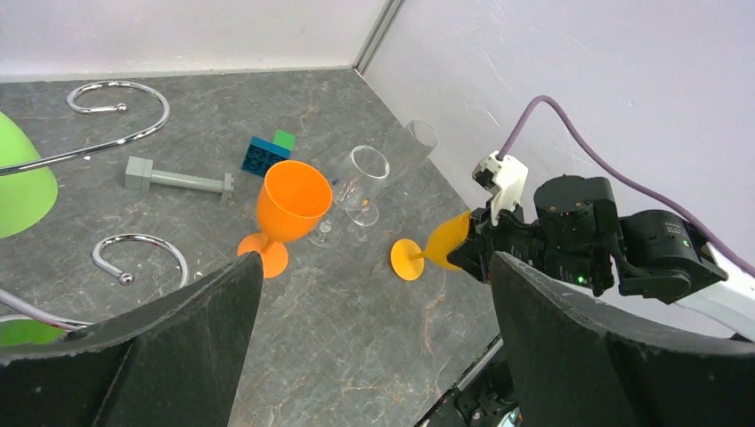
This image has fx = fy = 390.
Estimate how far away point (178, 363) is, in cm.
8.6
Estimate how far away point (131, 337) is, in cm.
7.2
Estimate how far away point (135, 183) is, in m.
0.521
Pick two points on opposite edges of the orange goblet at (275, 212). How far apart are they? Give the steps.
Physical size ≈ 6.8 cm
Edge pixels: (258, 199), (305, 234)
Size in pixels = √((305 − 258)² + (234 − 199)²) = 59 px
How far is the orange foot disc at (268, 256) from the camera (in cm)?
57.7
